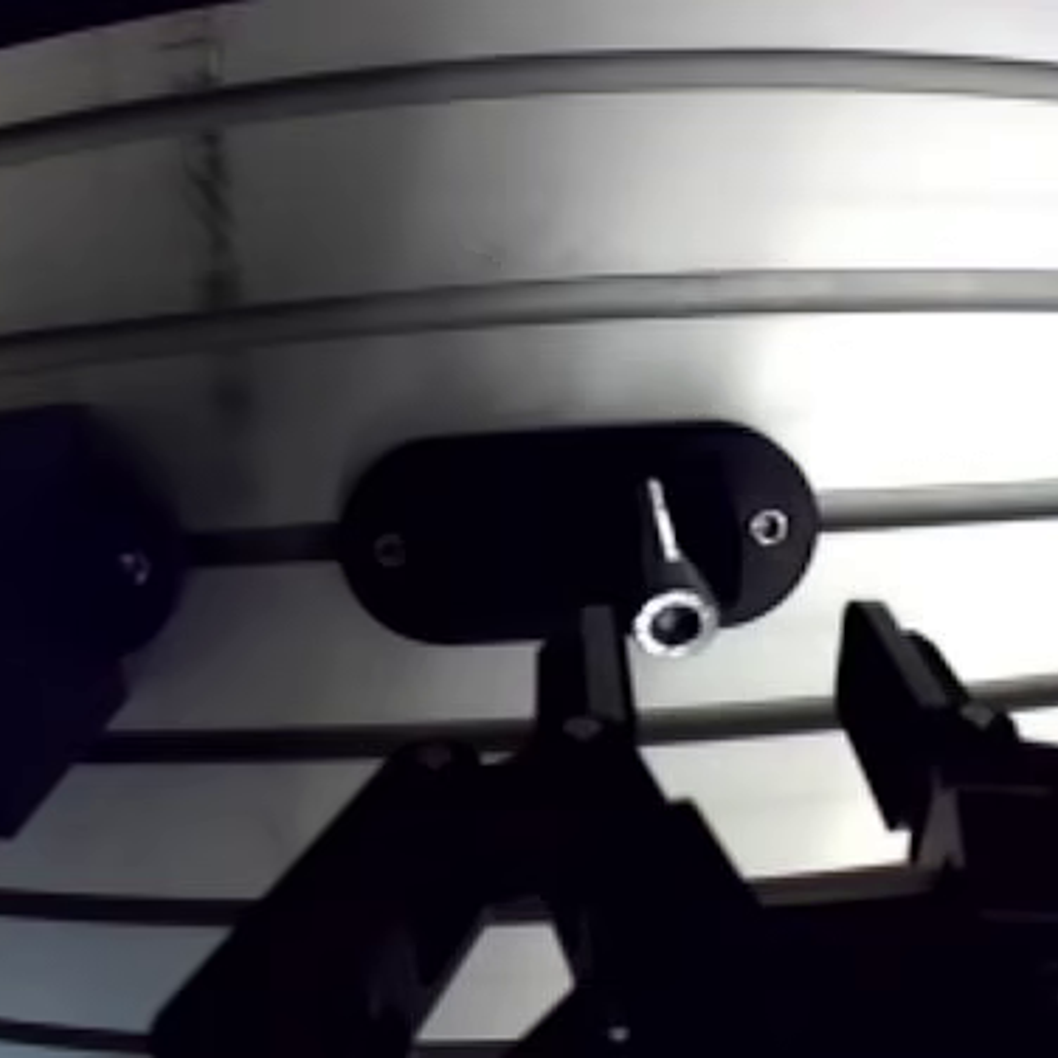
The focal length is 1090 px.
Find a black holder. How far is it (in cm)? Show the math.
Location: (485, 536)
Edges: (336, 538), (817, 538)
Size in the image = 817 - 336 = 481 px
True size ≈ 10.4 cm
Distance = focal length * true size / size in the image = 1090 * 10.4 / 481 = 23.6 cm
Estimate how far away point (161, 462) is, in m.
0.237
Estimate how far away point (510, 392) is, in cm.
23.3
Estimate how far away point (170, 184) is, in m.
0.220
